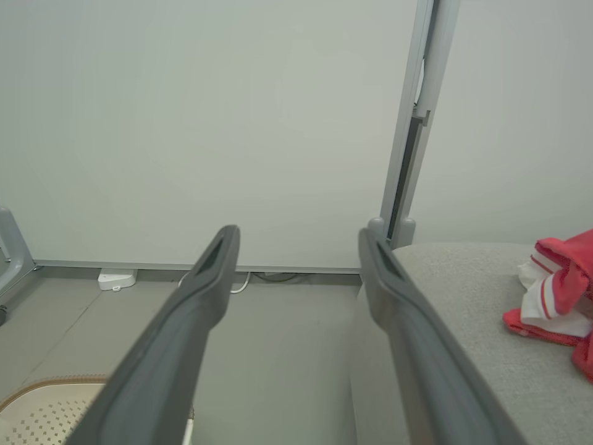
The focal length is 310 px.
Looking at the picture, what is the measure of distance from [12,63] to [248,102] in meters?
0.472

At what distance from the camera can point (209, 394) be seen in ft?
1.927

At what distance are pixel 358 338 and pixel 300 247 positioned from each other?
13.98 inches

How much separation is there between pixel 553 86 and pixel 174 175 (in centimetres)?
81.6

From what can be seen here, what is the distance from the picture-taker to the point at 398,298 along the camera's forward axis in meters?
0.076

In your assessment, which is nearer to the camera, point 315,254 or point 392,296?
point 392,296

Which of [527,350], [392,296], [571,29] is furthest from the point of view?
[571,29]

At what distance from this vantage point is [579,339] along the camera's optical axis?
25.6 centimetres

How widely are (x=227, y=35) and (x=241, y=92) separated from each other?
101 mm

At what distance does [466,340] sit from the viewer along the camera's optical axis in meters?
0.288

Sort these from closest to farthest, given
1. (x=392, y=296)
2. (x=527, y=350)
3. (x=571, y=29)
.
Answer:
(x=392, y=296) → (x=527, y=350) → (x=571, y=29)

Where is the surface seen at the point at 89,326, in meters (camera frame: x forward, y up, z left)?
(0.718, -0.249, 0.498)

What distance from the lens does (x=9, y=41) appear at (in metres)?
0.551

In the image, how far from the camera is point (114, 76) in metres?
0.583

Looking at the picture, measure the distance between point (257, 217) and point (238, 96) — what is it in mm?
276

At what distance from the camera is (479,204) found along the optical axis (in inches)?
27.95

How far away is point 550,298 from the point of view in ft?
0.810

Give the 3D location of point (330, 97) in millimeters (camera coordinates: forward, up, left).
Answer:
(600, 251, -67)

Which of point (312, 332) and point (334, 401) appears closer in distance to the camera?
point (334, 401)

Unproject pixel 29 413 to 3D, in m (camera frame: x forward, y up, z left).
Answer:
(0.432, -0.286, 0.400)

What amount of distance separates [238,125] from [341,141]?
22.2 cm

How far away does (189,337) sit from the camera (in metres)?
0.070

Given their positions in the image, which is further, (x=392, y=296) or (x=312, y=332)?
(x=312, y=332)
